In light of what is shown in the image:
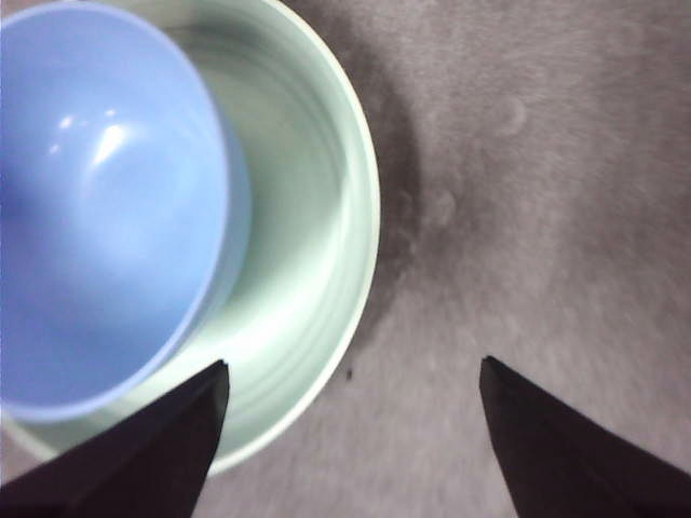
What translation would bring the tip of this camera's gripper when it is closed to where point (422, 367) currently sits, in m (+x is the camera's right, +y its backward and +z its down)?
(0.026, -0.067, 0.013)

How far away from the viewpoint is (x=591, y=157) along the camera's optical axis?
0.18 meters

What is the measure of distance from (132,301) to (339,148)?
110 mm

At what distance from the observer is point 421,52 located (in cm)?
19.8

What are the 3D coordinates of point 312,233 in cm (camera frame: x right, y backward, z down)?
(-1.7, -20.0, -1.0)

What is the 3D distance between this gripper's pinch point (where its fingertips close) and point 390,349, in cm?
7.2

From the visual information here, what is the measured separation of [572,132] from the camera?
183 millimetres

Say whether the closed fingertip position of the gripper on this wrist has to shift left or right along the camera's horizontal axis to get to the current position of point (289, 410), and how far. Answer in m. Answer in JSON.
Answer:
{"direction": "left", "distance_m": 0.024}

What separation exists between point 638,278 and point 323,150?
127 millimetres

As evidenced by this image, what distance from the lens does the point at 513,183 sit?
187 mm

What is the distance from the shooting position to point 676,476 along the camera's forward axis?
7.2cm

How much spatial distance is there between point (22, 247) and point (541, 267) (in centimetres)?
21.3

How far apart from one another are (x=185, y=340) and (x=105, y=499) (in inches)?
3.42

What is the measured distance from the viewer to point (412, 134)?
19.7 cm

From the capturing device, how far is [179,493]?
96 millimetres

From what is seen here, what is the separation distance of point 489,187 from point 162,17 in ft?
0.54

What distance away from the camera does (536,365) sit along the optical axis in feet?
0.59

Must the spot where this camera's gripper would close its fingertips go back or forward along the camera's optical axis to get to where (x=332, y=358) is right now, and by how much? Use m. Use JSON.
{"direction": "forward", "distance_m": 0.050}

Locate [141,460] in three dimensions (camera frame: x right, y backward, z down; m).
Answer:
(-0.035, -0.082, 0.034)

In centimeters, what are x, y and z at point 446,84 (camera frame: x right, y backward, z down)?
(3.7, -19.5, -6.9)

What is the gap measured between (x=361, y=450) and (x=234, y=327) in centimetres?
7.2

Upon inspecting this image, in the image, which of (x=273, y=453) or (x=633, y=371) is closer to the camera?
(x=633, y=371)

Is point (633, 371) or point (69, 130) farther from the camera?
point (69, 130)

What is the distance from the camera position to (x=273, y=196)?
0.21 meters
